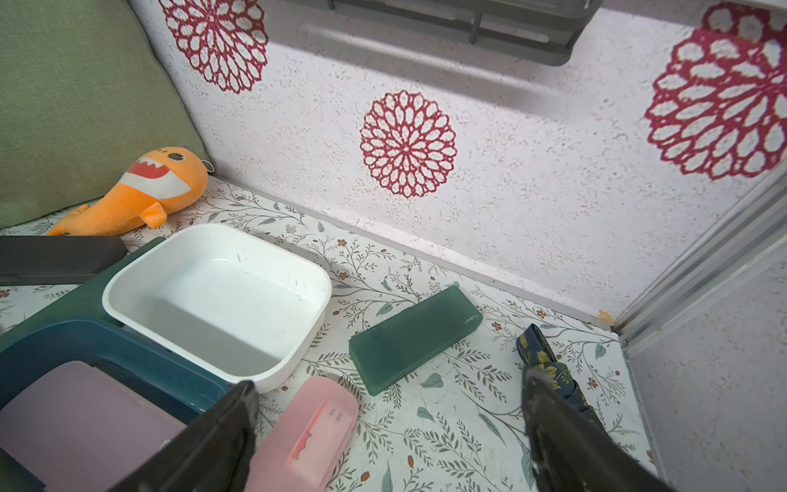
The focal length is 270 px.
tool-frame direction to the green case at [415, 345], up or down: down
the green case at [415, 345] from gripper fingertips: 30 centimetres
